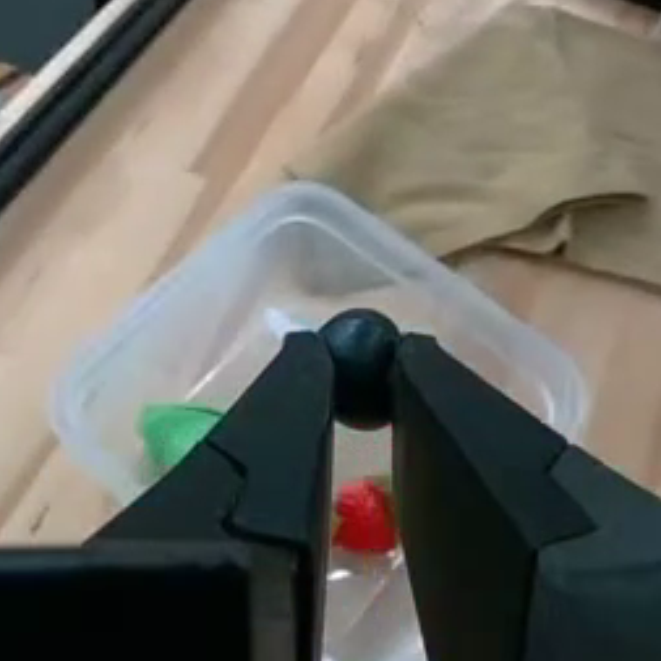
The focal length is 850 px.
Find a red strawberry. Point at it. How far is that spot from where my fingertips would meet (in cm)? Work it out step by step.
Where the fingertips would meet: at (374, 380), depth ≈ 11.0 cm
Red strawberry: at (361, 534), depth ≈ 35.0 cm
Ahead = object depth − fingertip depth = 35.0 − 11.0 = 24.0 cm
Right of the fingertips ≈ 1.7 cm
Down from the fingertips ≈ 10.6 cm
Straight-line distance = √(ahead² + right² + down²) = √(24.0² + 1.7² + 10.6²) = 26.3 cm
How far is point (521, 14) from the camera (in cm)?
60.2
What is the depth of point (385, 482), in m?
0.366
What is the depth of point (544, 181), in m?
0.501
